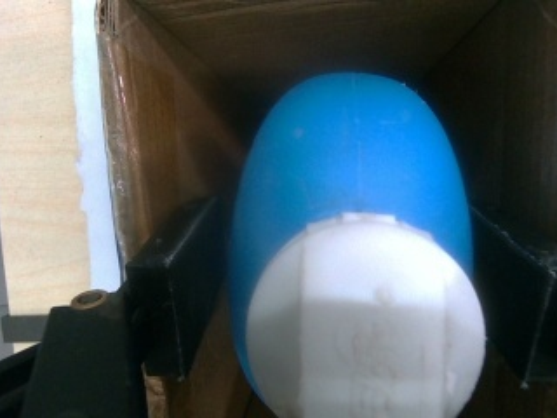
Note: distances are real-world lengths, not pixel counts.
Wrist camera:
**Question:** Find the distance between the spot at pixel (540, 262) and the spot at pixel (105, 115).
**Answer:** 3.4 inches

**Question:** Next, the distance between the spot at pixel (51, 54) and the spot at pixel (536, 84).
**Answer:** 11.9 inches

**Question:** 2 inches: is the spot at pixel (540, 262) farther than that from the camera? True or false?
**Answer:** true

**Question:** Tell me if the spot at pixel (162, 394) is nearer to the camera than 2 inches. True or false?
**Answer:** false

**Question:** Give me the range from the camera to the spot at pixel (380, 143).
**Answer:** 2.7 inches

